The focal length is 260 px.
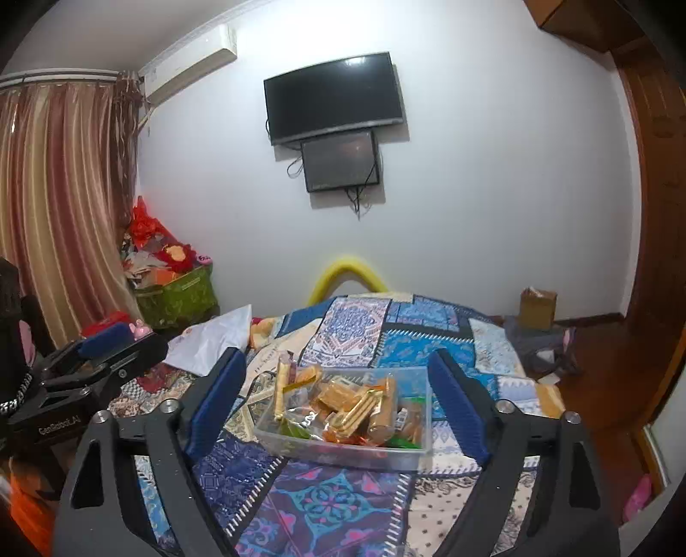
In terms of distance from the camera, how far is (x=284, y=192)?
1456 millimetres

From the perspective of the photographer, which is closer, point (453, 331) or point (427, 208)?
point (453, 331)

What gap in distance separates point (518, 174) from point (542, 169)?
0.178 metres

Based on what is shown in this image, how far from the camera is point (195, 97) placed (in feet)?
4.386

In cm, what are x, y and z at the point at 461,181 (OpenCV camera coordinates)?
(66.0, -53.6, 119.6)

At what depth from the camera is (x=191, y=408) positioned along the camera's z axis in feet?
0.249

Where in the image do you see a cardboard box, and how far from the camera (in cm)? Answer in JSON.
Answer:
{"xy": [538, 309], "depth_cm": 102.6}

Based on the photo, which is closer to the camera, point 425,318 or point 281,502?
point 281,502

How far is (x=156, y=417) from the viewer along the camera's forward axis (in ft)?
0.224

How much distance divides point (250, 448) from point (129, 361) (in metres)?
0.363

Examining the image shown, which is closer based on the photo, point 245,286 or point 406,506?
point 406,506

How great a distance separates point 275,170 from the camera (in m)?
1.420

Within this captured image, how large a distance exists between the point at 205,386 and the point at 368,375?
442 mm

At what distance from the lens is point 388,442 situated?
1.037 ft

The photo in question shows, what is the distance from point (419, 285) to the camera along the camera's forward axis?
1.461 m

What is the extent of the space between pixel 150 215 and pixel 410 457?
233.3 cm

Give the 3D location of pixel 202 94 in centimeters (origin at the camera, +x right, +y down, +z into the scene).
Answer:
(-92.7, -132.1, 132.2)

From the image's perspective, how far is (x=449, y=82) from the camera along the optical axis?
1.004 metres
